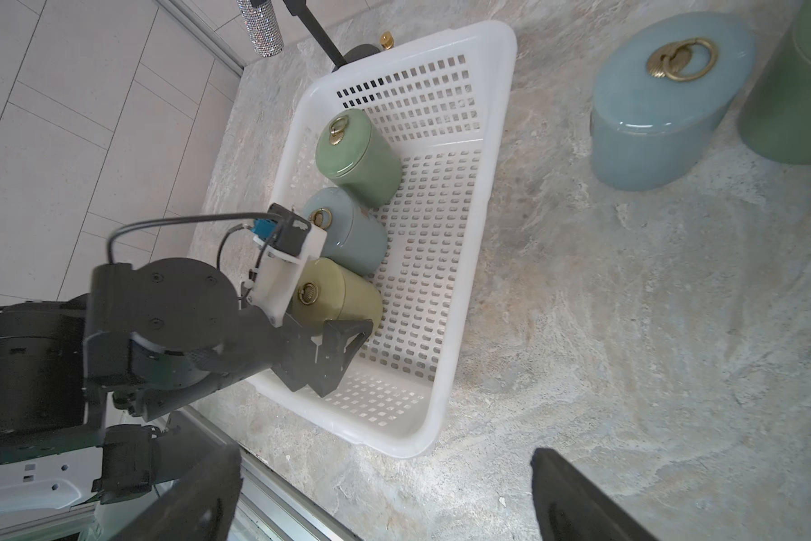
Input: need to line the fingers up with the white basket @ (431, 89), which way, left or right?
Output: right
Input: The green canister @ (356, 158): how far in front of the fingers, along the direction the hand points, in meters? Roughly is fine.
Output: approx. 0.30 meters
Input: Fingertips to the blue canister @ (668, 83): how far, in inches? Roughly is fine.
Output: approx. 11 inches
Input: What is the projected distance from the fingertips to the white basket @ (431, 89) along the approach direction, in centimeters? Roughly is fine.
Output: approx. 32 centimeters
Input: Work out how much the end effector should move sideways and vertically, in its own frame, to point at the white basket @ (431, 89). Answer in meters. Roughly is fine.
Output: 0.05 meters right / 0.12 meters up
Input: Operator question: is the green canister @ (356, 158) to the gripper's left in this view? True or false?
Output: true
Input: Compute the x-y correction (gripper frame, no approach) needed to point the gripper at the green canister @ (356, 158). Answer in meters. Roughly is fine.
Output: 0.03 meters left / 0.05 meters up
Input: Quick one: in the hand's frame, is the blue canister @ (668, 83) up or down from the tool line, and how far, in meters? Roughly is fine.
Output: 0.11 meters up
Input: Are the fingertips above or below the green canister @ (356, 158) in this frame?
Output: below
